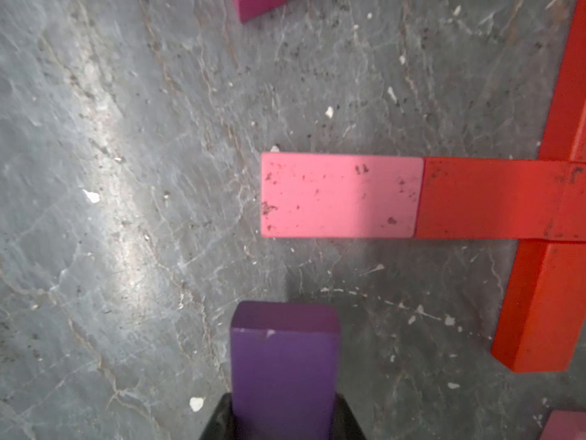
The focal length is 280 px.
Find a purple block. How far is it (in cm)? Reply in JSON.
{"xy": [283, 336], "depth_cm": 7.4}
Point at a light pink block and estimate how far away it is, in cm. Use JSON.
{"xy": [325, 195], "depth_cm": 10.2}
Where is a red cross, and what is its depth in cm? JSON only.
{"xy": [564, 202], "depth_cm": 11.4}
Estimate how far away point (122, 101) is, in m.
0.100
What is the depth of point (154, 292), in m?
0.119
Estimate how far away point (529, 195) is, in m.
0.112
